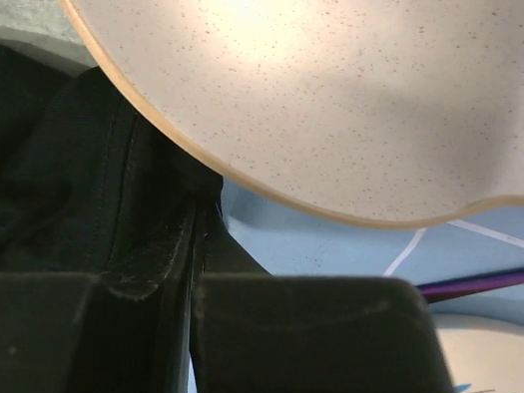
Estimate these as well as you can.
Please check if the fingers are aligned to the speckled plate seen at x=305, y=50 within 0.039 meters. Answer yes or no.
no
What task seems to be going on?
The gripper seems to be handling or reaching among dishes on a blue surface.
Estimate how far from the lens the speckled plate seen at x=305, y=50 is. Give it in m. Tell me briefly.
Maybe 0.105 meters.
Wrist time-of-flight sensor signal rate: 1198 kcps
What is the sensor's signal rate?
1198 kcps
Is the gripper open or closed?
The gripper looks closed or nearly closed.
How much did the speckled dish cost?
Can't tell from the photo.
